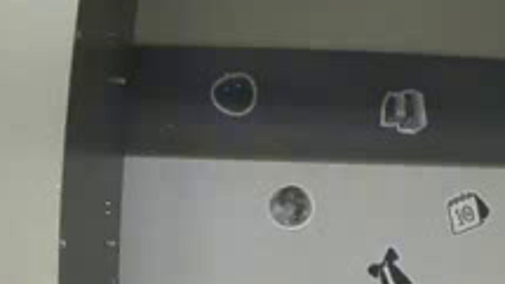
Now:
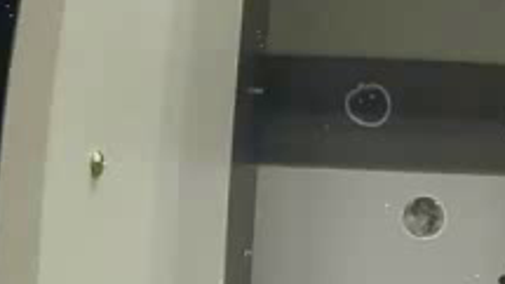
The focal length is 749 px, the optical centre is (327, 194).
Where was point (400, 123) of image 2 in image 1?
[266, 112]
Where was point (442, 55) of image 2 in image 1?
[309, 43]
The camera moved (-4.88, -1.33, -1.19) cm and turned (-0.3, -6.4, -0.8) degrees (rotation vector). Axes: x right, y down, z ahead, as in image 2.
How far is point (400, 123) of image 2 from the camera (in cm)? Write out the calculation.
Match in image 1: (266, 112)
Lens distortion: too large to triangulate
Estimated depth ≈ 70.0 cm
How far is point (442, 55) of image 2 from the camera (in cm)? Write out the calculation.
Match in image 1: (309, 43)
Lens distortion: too large to triangulate
Estimated depth ≈ 70.2 cm
